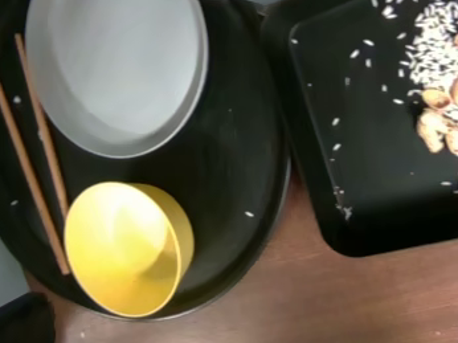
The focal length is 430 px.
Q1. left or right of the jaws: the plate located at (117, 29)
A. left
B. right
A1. A

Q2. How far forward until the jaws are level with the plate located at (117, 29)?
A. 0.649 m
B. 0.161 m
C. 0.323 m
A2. C

